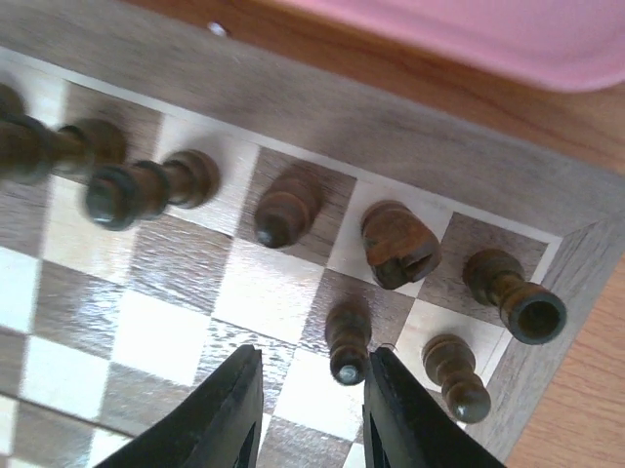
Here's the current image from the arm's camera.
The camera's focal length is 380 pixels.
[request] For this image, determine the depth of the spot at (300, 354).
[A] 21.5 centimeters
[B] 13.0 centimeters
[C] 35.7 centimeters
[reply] B
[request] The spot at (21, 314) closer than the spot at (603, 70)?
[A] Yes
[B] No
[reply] B
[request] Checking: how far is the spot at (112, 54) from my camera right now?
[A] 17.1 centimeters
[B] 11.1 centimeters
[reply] B
